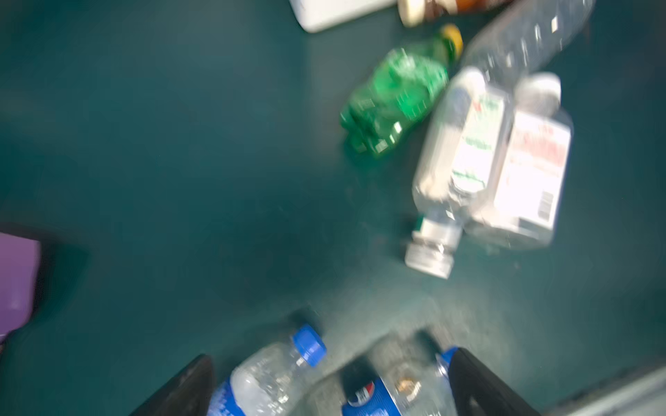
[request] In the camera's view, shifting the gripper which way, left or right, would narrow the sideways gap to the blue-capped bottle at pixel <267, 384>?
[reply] Left
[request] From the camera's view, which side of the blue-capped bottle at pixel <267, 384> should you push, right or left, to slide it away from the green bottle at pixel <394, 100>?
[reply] Right
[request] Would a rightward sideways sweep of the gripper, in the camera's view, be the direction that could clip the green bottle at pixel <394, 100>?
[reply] Yes
